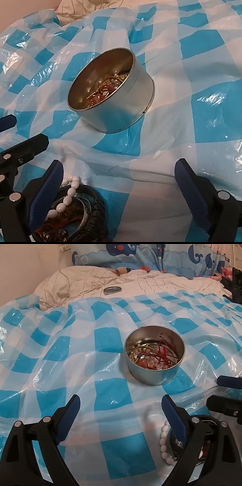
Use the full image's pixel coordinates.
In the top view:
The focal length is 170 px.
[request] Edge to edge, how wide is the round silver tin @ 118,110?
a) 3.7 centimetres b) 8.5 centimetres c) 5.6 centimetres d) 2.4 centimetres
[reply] b)
